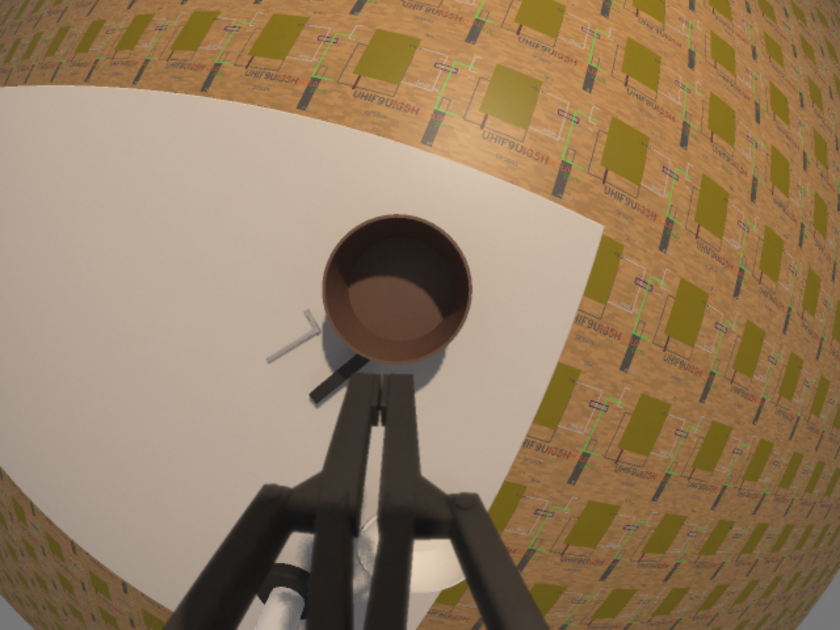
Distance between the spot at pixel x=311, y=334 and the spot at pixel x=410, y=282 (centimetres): 10.0 centimeters
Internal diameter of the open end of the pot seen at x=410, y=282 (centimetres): 10.5 centimeters
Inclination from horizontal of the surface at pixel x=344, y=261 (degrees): 83°
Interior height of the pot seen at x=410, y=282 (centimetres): 5.7 centimeters
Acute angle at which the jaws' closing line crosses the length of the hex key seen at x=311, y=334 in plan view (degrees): 31°
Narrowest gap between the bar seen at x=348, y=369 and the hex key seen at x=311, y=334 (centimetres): 3.7 centimeters
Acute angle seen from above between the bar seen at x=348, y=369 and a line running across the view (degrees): 39°
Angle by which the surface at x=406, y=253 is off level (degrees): 0°
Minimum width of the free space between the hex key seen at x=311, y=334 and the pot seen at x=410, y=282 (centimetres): 3.2 centimeters
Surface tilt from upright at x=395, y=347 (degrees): 8°
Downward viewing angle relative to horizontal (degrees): 86°
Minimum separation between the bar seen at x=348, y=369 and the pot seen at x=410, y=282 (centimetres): 0.6 centimeters
